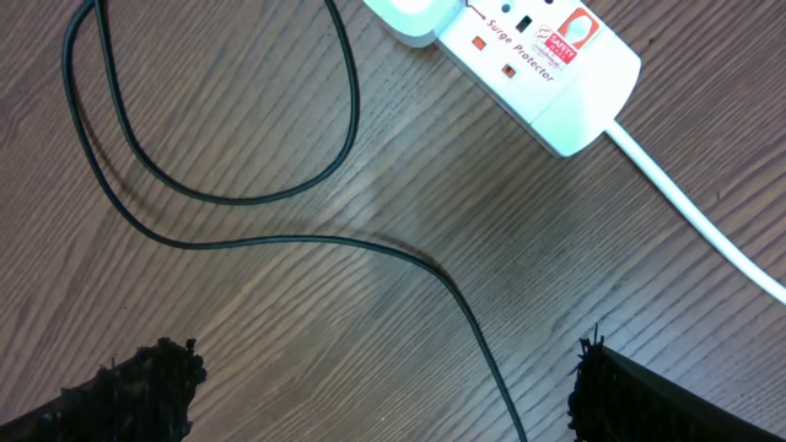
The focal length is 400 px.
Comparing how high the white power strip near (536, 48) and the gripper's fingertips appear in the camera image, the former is higher.
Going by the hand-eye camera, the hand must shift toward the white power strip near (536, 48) up.
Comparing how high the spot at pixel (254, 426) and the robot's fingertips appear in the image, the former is lower.
